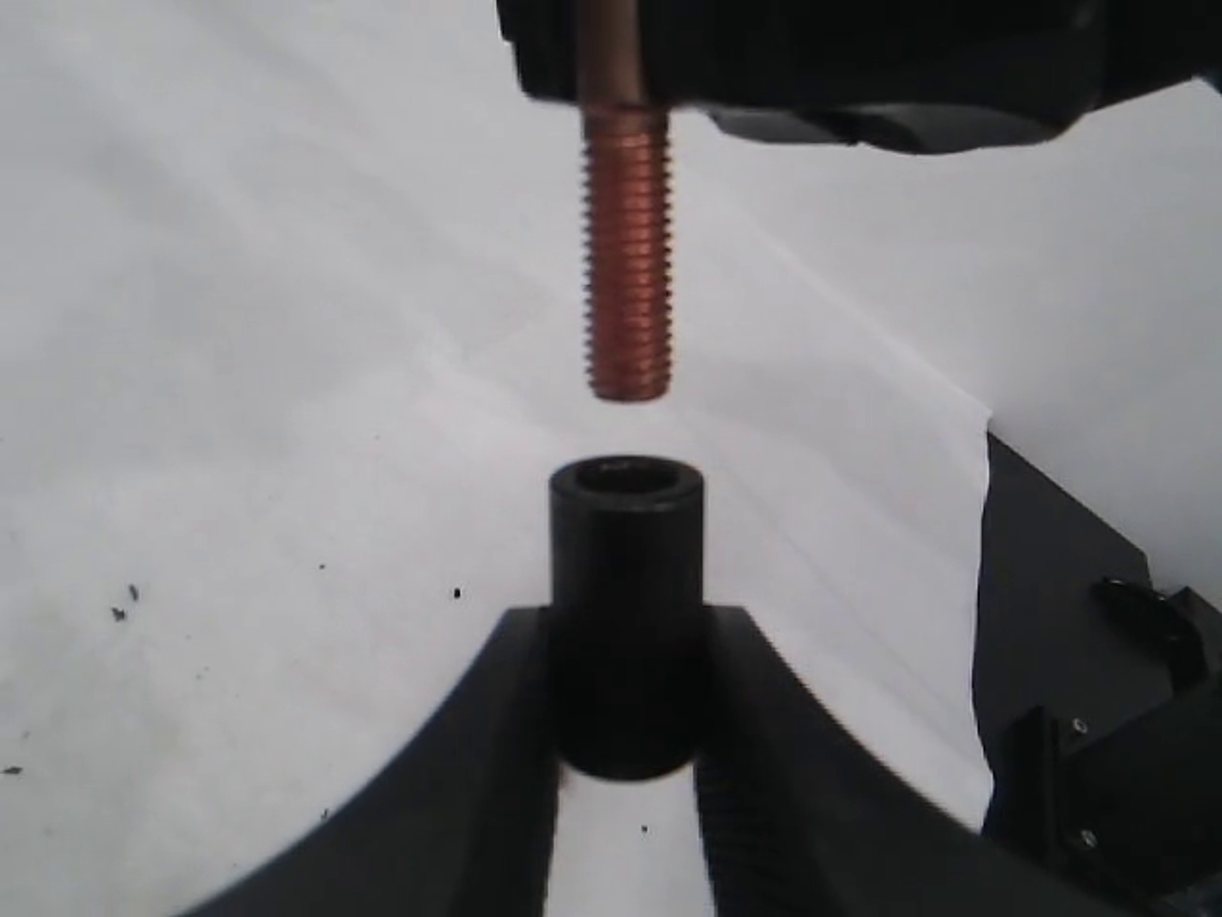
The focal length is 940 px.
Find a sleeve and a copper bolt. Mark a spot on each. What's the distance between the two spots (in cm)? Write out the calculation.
Sleeve: at (629, 612), depth ≈ 10.4 cm
Copper bolt: at (629, 268), depth ≈ 10.1 cm
Difference in the image plane ≈ 3.7 cm
Depth difference = 10.4 − 10.1 = 0.3 cm
Straight-line distance = √(difference in the image plane² + depth difference²) = √(3.7² + 0.3²) = 3.7 cm
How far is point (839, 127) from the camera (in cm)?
13.9
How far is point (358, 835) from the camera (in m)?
0.07
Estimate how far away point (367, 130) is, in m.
0.52
